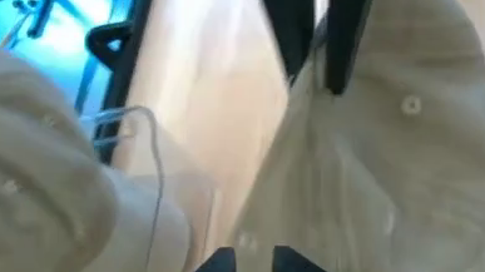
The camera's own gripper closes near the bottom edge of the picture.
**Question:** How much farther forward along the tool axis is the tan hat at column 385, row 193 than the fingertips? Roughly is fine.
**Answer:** 6 cm.

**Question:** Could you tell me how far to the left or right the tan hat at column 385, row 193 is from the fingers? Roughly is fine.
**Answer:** Right: 6 cm.

